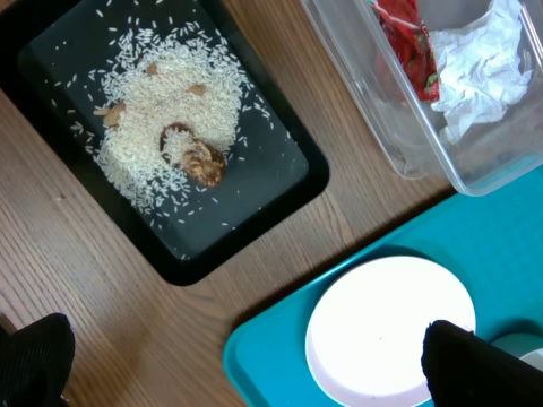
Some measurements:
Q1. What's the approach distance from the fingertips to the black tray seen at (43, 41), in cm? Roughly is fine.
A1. About 28 cm, forward only.

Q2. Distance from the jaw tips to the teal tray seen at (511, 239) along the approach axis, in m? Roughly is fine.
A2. About 0.27 m along the axis.

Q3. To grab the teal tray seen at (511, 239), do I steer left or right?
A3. For the teal tray seen at (511, 239), it's right.

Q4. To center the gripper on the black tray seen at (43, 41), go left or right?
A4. That's left.

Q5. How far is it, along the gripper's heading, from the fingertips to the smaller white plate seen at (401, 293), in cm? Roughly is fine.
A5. Looks like 25 cm.

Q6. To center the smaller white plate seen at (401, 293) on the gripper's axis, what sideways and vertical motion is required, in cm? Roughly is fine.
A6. Move the gripper 16 cm right and 19 cm down.

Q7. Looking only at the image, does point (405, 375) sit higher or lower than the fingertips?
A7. Point (405, 375) is lower in the image.

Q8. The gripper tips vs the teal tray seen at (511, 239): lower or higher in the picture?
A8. The gripper tips are lower in the picture.

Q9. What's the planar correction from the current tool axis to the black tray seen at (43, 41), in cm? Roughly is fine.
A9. To line the gripper up with the black tray seen at (43, 41) in its own frame, it should move 18 cm left and 6 cm up.

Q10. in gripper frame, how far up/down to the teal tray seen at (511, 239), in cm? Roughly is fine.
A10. The up/down move of the end effector in its own frame that lines it up with the teal tray seen at (511, 239) is 14 cm down.

